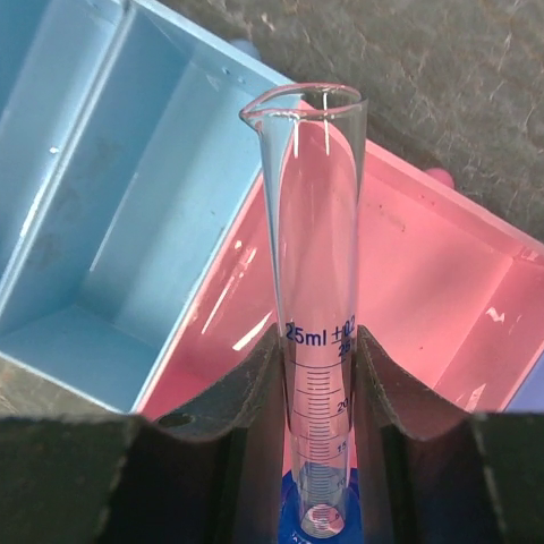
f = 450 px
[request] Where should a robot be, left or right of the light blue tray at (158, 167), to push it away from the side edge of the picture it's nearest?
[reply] left
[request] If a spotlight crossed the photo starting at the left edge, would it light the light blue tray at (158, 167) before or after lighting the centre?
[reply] before
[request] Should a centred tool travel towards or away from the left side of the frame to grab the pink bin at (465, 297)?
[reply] away from
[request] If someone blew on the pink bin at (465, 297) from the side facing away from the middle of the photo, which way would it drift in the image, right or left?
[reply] left
